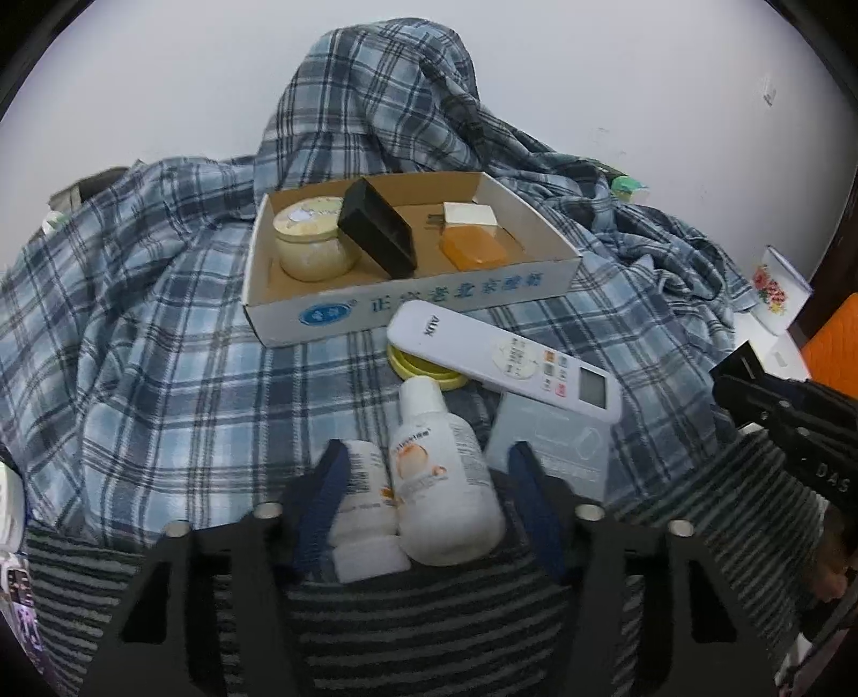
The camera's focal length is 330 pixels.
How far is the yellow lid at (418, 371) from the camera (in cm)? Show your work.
Physical size ≈ 4.5 cm
Edge pixels: (387, 359), (460, 388)
Apparent size = √((460 - 387)² + (388 - 359)²) = 79 px
Distance from the camera = focal length · physical size / apparent size = 330 · 4.5 / 79 = 18.8 cm
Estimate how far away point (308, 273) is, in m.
0.234
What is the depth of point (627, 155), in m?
0.498
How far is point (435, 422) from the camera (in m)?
0.133
